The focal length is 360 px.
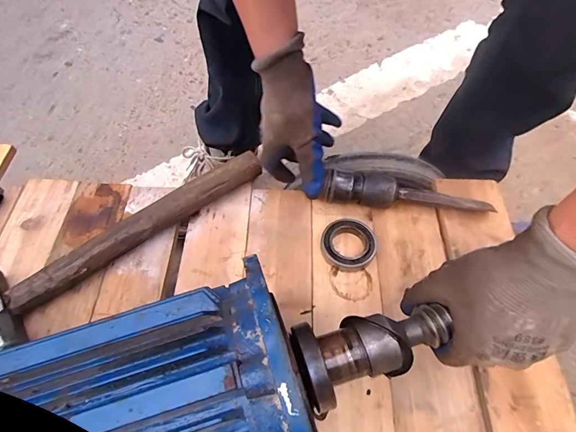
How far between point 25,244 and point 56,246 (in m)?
0.050

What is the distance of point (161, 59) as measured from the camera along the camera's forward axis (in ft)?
3.297

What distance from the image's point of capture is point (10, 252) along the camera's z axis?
46.0 cm

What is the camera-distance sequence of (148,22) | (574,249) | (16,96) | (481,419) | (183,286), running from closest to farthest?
(574,249)
(481,419)
(183,286)
(16,96)
(148,22)

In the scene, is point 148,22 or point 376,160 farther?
point 148,22

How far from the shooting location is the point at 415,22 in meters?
1.087

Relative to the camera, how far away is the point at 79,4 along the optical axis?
112.2 cm

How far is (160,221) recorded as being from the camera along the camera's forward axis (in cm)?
45.1

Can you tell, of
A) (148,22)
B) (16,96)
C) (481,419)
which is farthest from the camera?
(148,22)

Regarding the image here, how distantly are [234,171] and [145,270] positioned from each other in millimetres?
171

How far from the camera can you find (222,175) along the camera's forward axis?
47.8cm

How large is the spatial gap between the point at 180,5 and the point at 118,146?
0.542m

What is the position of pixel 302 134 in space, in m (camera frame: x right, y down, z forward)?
(0.014, -0.082, 0.369)

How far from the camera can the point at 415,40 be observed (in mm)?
1062

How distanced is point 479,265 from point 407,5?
3.559 ft

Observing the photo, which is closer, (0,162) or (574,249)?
(574,249)

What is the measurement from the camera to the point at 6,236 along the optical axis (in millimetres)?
471

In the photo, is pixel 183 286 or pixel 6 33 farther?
pixel 6 33

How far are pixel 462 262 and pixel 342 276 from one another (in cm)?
17.0

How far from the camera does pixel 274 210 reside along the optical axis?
49.2cm

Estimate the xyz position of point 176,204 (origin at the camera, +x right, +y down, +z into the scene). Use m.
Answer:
(-0.144, -0.015, 0.458)

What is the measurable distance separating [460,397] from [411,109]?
733mm

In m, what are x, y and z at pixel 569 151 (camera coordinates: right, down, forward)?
(0.622, -0.142, 0.855)
